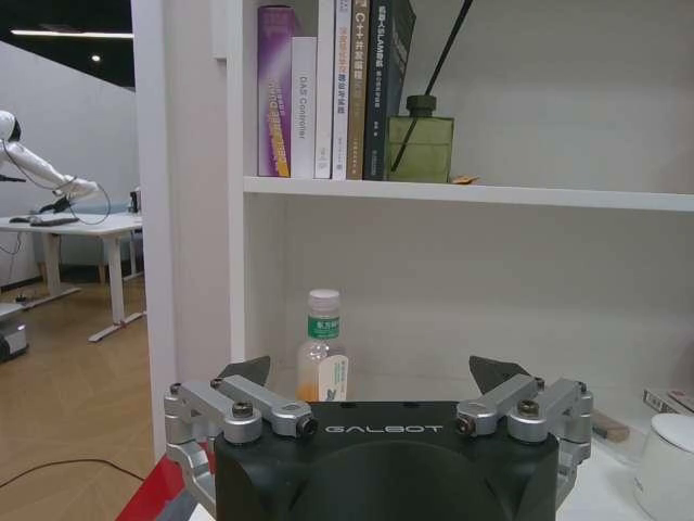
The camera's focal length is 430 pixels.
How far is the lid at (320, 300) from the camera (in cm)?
54.5
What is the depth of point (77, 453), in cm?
171.0
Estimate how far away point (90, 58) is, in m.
4.690
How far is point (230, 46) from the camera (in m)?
0.467
